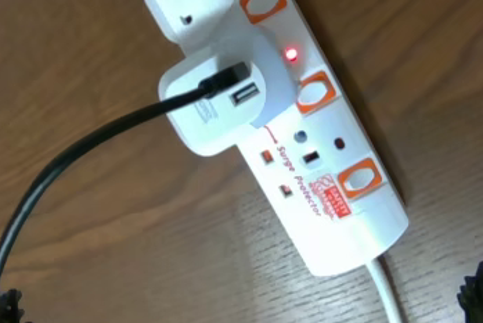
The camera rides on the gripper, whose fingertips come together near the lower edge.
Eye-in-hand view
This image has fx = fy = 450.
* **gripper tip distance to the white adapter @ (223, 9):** 0.178 metres
